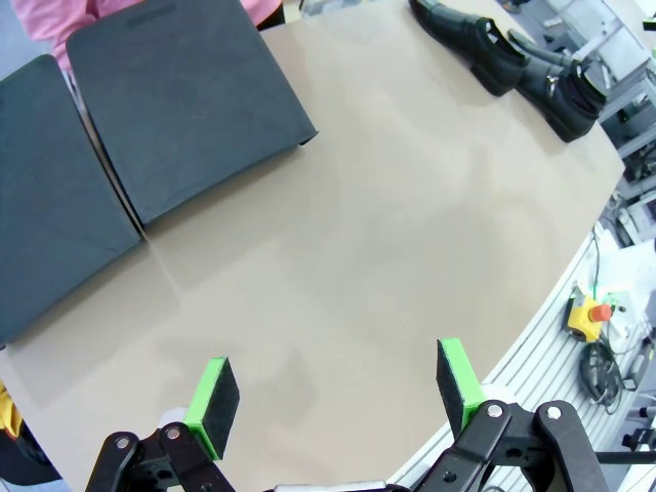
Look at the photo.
A string stretched from the spot at [259, 121] to the spot at [214, 344] would measure 9.6in.
In the real scene, the spot at [543, 214] and the low matte-black two-platform stand at [185, 101] are separated by 22.2in, point to point.
The camera's distance to the tan tabletop at [359, 236] comes out to 17.8in.
From the viewpoint of this photo, the spot at [259, 121] is 14.9in away.
From the lens, the spot at [412, 460] is about 20.6in away.
